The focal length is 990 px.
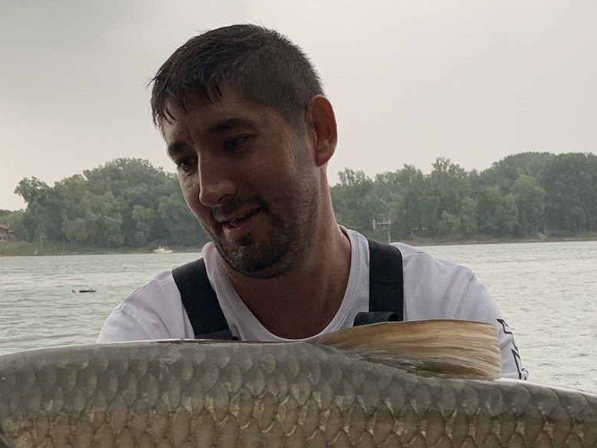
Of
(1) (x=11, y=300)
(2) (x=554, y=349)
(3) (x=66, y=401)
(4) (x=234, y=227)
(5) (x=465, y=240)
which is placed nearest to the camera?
(3) (x=66, y=401)

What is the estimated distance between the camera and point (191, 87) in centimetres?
252

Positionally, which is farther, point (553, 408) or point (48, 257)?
point (48, 257)

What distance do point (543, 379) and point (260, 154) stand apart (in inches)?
283

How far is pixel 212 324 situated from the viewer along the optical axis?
250 centimetres

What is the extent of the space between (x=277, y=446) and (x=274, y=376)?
117mm

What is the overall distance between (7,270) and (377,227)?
19.0 meters

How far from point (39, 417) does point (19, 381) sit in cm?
8

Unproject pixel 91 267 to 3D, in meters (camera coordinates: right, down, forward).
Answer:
(-9.43, 2.02, 45.59)

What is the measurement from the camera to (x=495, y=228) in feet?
207

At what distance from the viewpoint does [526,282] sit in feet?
85.0

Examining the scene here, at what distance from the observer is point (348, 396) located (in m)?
1.57

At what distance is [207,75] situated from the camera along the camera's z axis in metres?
2.52

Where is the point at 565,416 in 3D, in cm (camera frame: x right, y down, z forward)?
(43, 31, 157)

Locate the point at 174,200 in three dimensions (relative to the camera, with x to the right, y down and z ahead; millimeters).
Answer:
(-6839, -1208, 55380)

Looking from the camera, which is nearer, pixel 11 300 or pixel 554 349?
pixel 554 349

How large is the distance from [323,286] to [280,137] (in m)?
0.40

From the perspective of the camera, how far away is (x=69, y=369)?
5.21 feet

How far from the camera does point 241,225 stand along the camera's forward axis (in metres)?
2.48

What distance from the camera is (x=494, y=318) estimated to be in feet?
8.37

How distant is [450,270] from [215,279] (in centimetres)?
63

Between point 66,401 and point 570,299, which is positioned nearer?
point 66,401

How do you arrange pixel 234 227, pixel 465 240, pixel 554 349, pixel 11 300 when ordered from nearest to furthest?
pixel 234 227, pixel 554 349, pixel 11 300, pixel 465 240
